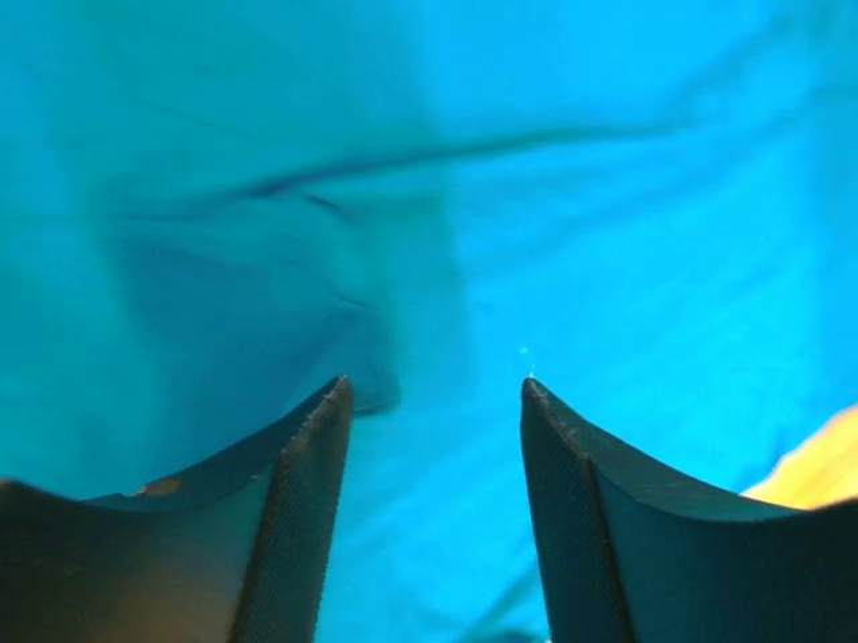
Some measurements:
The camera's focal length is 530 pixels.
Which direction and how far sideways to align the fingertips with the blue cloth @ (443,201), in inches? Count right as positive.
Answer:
+0.1
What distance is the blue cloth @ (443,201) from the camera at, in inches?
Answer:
7.2
